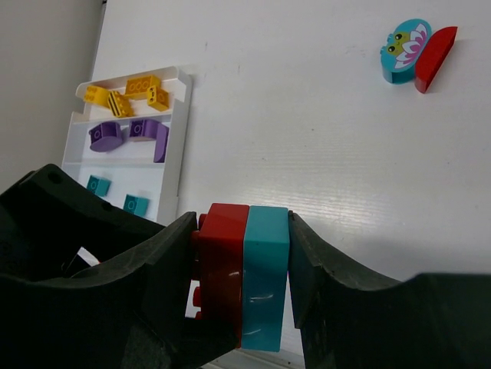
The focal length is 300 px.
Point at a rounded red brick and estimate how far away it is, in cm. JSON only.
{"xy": [434, 58], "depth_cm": 31.2}
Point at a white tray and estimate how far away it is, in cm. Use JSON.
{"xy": [179, 154], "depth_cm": 47.6}
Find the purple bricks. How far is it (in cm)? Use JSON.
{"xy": [133, 132], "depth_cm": 51.6}
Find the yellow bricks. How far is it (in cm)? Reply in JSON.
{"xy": [130, 91], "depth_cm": 53.5}
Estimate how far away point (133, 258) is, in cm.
8.9
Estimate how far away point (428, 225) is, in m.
0.318
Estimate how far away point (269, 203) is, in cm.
40.6
